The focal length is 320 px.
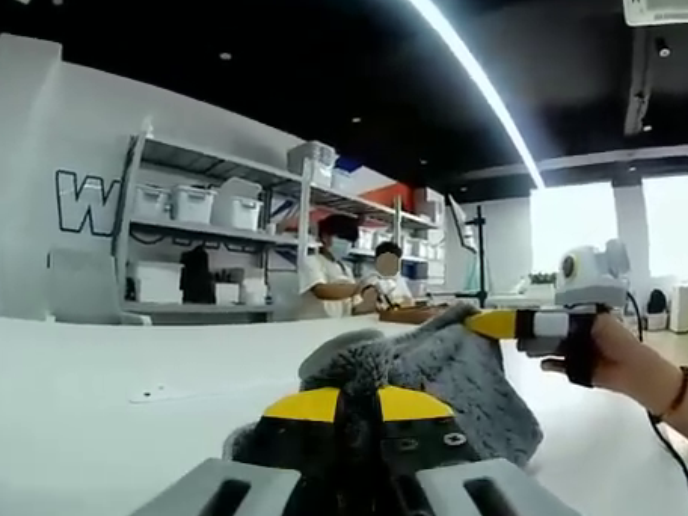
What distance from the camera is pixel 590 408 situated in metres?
0.30

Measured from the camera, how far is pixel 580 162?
3.94 meters

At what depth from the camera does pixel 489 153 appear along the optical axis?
420.6cm

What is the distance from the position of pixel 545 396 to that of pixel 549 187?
592.9cm

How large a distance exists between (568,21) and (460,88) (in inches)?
53.67

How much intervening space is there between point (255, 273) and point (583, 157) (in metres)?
5.04

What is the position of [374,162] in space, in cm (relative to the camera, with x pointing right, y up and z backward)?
(44.0, 137.4, -443.3)

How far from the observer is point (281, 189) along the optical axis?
10.137 feet

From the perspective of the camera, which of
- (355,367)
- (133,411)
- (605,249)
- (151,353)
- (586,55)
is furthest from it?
(586,55)

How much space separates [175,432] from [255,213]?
7.316ft

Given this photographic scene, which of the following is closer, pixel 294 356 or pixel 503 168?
pixel 294 356

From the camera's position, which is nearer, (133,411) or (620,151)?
(133,411)

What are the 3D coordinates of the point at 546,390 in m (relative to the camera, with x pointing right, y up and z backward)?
(0.323, -0.216, -0.405)

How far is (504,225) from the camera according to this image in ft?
17.75

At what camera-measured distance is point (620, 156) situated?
348.2 centimetres

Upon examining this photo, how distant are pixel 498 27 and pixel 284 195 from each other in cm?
265.7

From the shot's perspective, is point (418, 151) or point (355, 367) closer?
point (355, 367)

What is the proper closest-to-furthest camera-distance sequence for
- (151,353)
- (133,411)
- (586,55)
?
(133,411)
(151,353)
(586,55)

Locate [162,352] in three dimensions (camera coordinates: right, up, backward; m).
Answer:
(-0.397, -0.208, -0.595)

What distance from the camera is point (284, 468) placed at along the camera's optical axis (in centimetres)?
6.1

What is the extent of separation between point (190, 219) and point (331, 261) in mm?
1024

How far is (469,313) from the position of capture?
267 mm

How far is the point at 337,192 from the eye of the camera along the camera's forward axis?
10.125 ft
